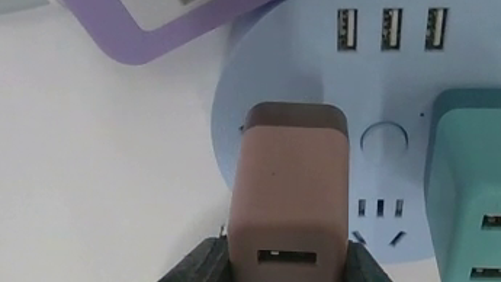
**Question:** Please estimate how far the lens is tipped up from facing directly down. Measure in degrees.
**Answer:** 35°

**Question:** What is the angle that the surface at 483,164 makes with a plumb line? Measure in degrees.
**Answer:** 1°

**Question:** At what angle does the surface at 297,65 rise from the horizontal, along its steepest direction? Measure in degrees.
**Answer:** 2°

